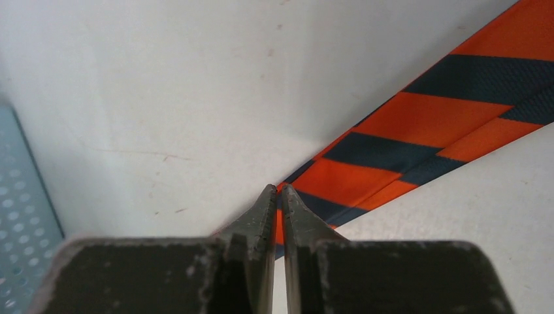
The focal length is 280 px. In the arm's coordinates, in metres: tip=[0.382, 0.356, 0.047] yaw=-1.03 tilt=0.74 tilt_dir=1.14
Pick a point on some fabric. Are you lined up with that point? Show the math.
Fabric: at (477, 101)
Going straight down, the gripper lands at: (302, 172)
Offset right in the image ≈ 0.085 m
Offset up in the image ≈ 0.047 m
Image right, in the arm's axes = (cos(yaw), sin(yaw)) = (cos(-1.03), sin(-1.03)) = (0.515, -0.857)
Image up, in the arm's axes = (-sin(yaw), cos(yaw)) = (0.857, 0.515)
Move = offset right × image right + offset up × image up = 0.085 × (0.515, -0.857) + 0.047 × (0.857, 0.515) = (0.084, -0.049) m
Target = tip + move = (0.382, 0.356) + (0.084, -0.049) = (0.466, 0.307) m
Distance to move = √(0.084² + (-0.049)²) = 0.097 m
Lined up (within 0.02 m)? 0.097 ≥ 0.02, so no
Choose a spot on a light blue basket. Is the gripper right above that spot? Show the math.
Light blue basket: at (31, 237)
Going straight down, the gripper lands at: (302, 172)
Offset right in the image ≈ -0.326 m
Offset up in the image ≈ -0.121 m
Image right, in the arm's axes = (cos(yaw), sin(yaw)) = (cos(-1.03), sin(-1.03)) = (0.515, -0.857)
Image up, in the arm's axes = (-sin(yaw), cos(yaw)) = (0.857, 0.515)
Move = offset right × image right + offset up × image up = -0.326 × (0.515, -0.857) + (-0.121) × (0.857, 0.515) = (-0.272, 0.217) m
Target = tip + move = (0.382, 0.356) + (-0.272, 0.217) = (0.110, 0.573) m
Distance to move = √((-0.272)² + 0.217²) = 0.348 m
Lined up (within 0.02 m)? 0.348 ≥ 0.02, so no
